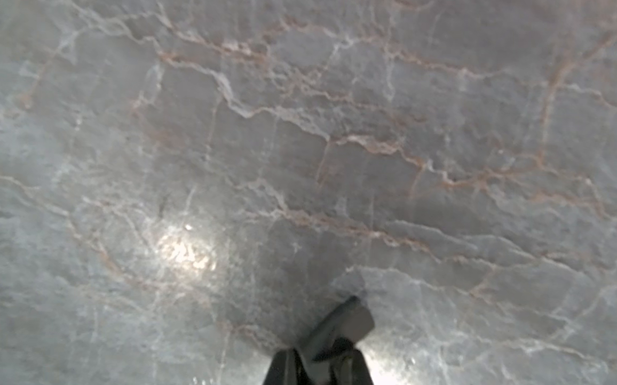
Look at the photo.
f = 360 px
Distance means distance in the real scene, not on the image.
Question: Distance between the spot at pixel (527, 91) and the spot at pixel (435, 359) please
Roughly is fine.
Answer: About 7 centimetres.

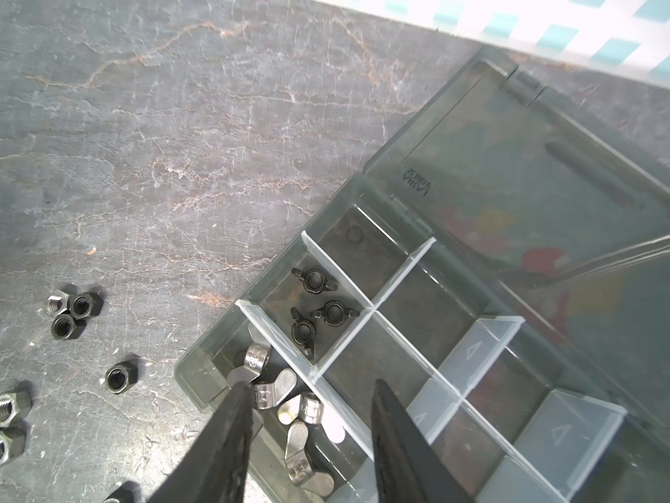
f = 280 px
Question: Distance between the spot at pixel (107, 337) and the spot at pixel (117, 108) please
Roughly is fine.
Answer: About 23 centimetres.

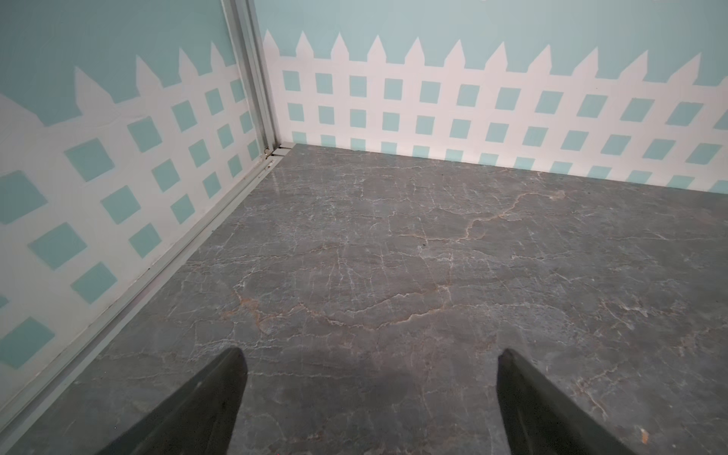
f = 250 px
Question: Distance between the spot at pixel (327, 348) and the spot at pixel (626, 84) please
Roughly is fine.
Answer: About 50 centimetres.

